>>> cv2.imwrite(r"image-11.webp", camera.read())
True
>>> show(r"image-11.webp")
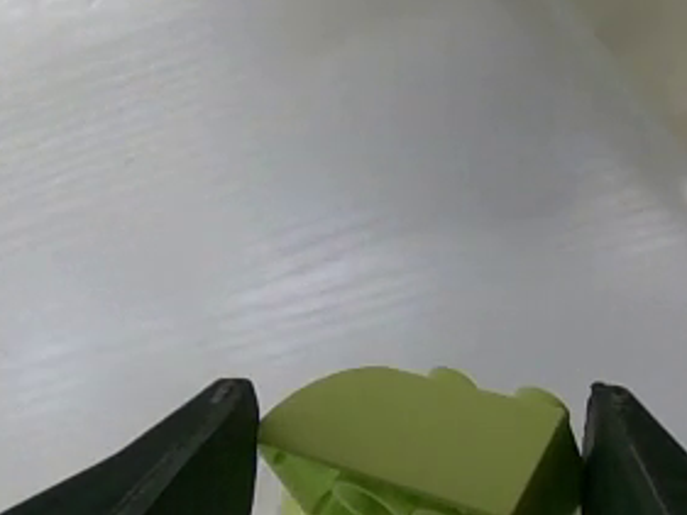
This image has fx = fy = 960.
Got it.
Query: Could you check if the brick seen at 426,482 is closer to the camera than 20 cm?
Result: Yes
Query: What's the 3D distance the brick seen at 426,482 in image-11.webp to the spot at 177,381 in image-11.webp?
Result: Roughly 16.4 cm
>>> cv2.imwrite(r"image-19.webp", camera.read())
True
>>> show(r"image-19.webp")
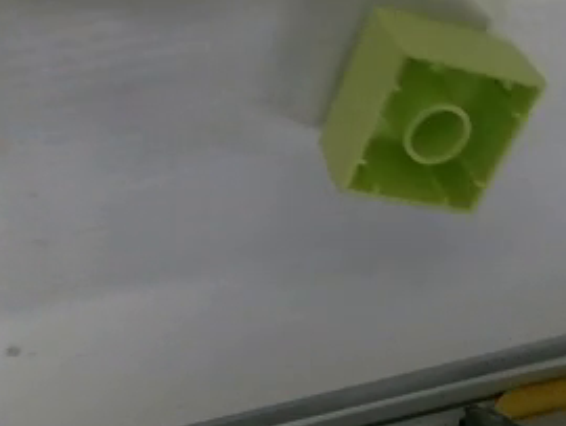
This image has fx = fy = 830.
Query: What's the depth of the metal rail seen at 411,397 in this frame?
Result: Roughly 24.9 cm
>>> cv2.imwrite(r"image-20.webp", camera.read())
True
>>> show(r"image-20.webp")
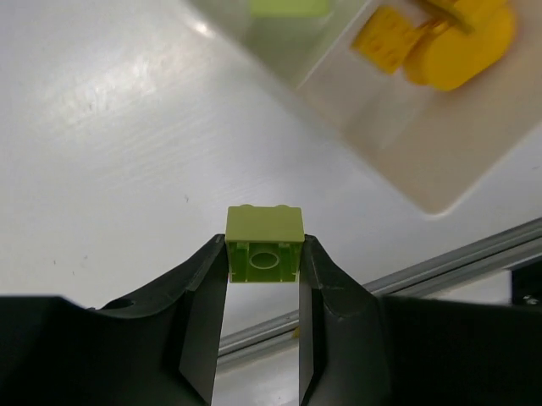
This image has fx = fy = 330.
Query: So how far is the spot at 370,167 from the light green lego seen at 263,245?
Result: Roughly 17.2 cm
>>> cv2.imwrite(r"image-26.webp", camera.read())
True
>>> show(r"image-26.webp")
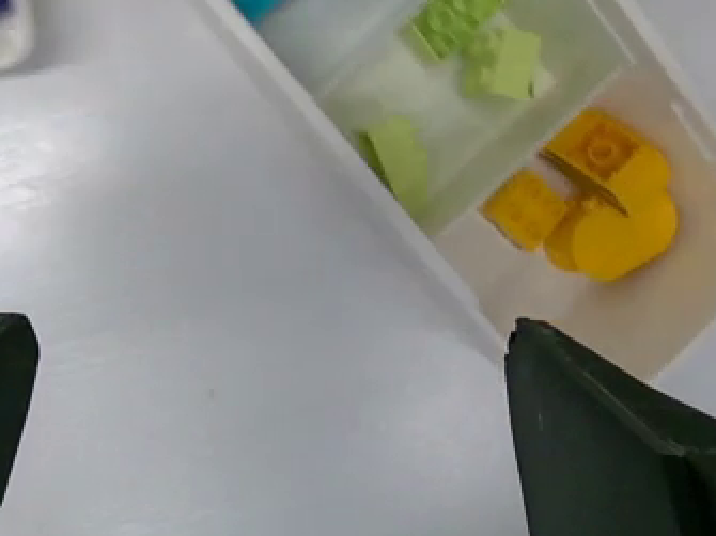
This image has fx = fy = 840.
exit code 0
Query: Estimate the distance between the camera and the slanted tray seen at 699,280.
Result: Roughly 43.3 cm
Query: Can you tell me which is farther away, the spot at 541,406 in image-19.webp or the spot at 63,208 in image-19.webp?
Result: The spot at 541,406 in image-19.webp
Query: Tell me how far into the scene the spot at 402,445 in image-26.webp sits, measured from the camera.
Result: Roughly 46.8 cm
